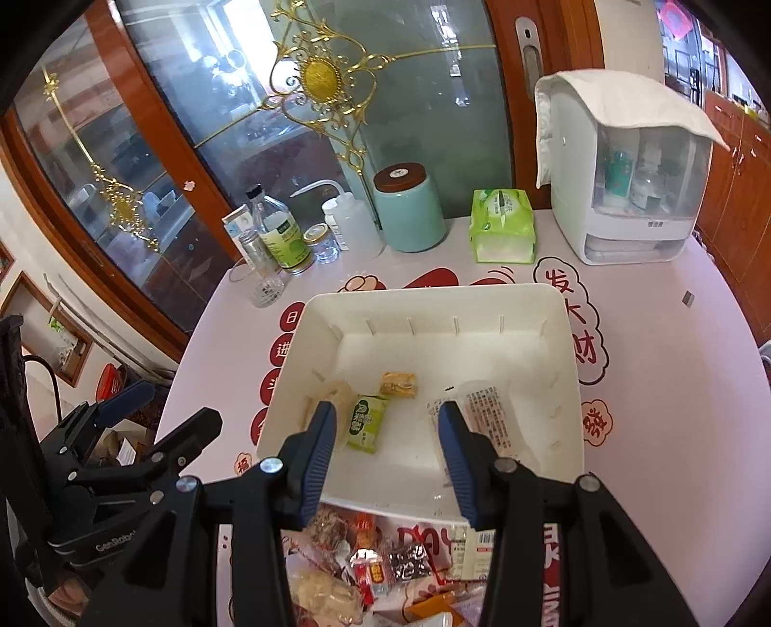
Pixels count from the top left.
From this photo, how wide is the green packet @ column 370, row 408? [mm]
36mm.
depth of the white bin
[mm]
388mm.
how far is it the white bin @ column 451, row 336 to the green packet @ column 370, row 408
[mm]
142mm.
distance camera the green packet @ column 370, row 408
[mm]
343mm.
